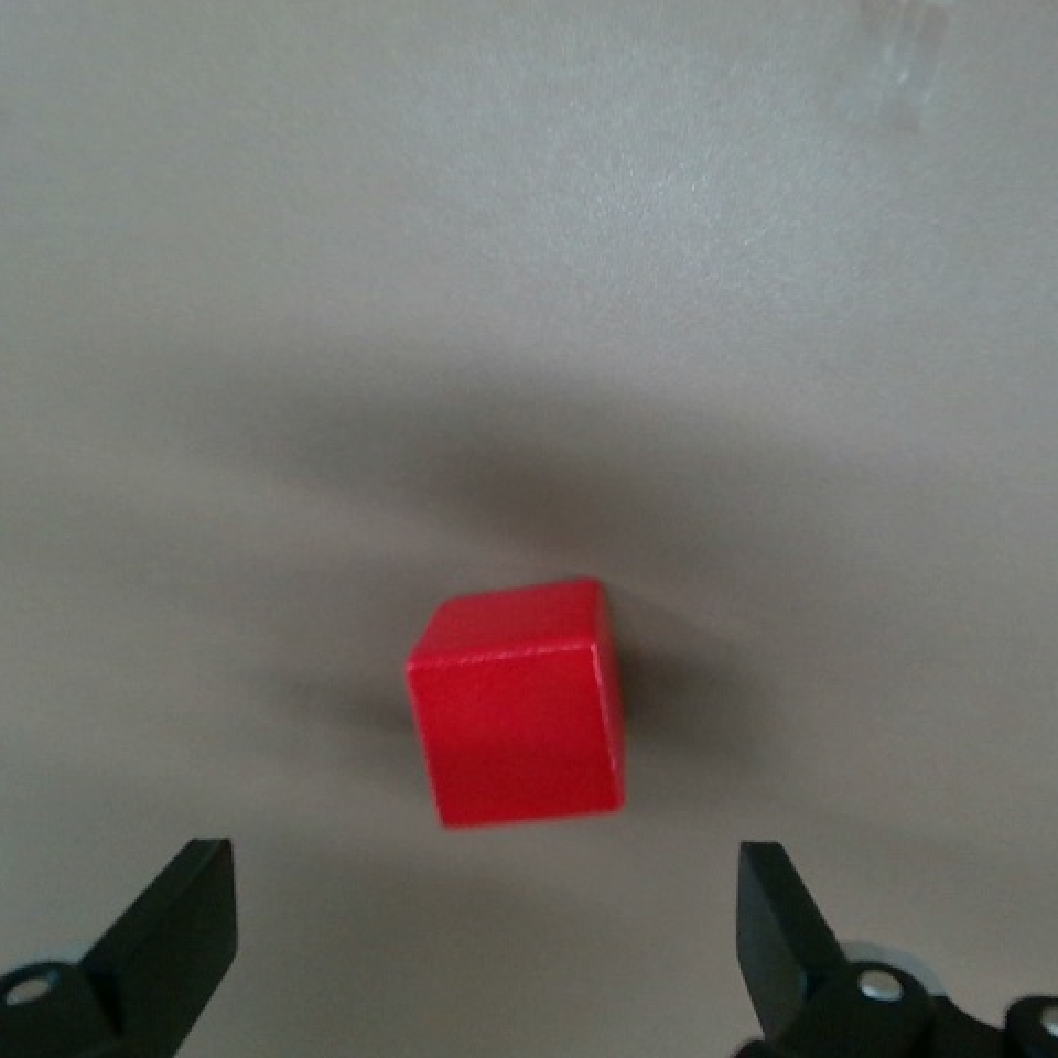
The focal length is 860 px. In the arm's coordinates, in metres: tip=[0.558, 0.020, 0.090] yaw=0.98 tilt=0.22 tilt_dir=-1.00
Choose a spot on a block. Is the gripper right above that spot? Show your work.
Block: pixel (516, 702)
Going straight down, the gripper lands at: (517, 733)
Error right in the picture ≈ -0.001 m
Error up in the picture ≈ 0.008 m
Picture right, in the arm's axes = (cos(yaw), sin(yaw)) = (cos(0.98), sin(0.98)) = (0.557, 0.830)
Picture up, in the arm's axes = (-sin(yaw), cos(yaw)) = (-0.830, 0.557)
Move = error right * picture right + error up * picture up = -0.001 * (0.557, 0.830) + 0.008 * (-0.830, 0.557) = (-0.007, 0.004) m
Goal = tip + move = (0.558, 0.020) + (-0.007, 0.004) = (0.551, 0.024) m
Length of the move = sqrt((-0.007)^2 + 0.004^2) = 0.008 m
Lined up (within 0.02 m)? 0.008 < 0.02, so yes
